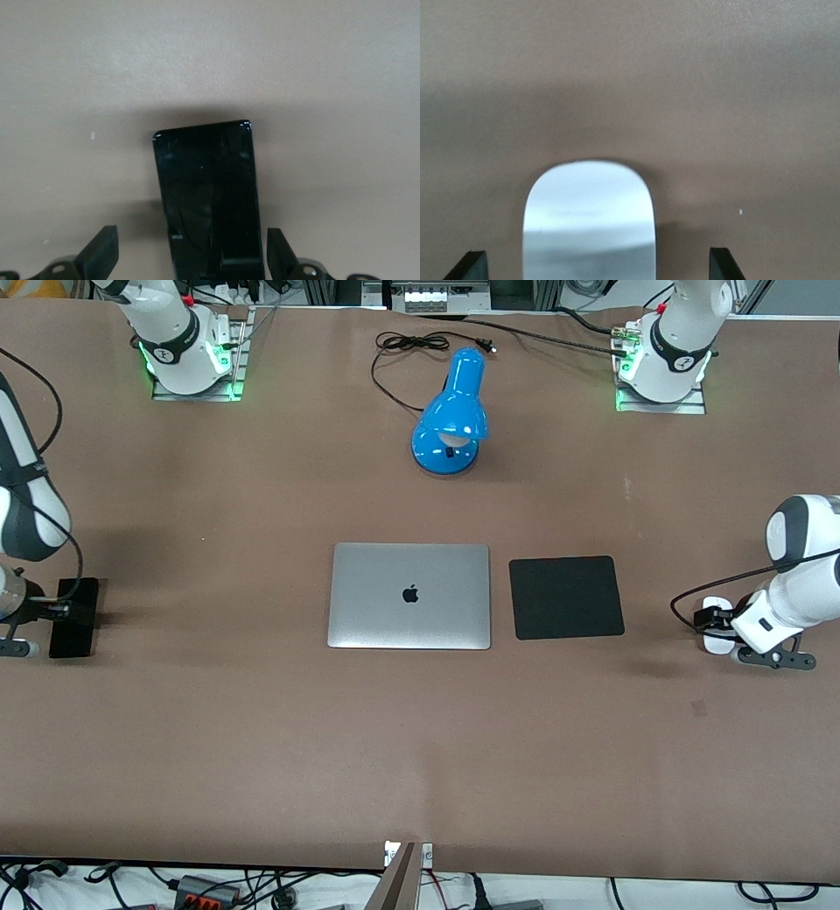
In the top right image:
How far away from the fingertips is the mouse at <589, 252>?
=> 0.6 cm
